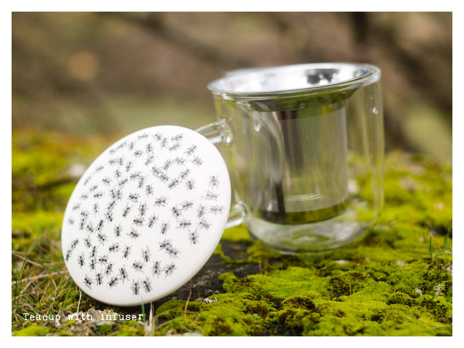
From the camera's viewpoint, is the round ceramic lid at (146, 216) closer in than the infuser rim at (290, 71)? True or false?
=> True
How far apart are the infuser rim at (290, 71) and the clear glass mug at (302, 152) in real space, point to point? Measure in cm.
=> 7.0
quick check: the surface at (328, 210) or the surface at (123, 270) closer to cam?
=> surface at (123, 270)
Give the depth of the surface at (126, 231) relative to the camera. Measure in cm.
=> 22.3
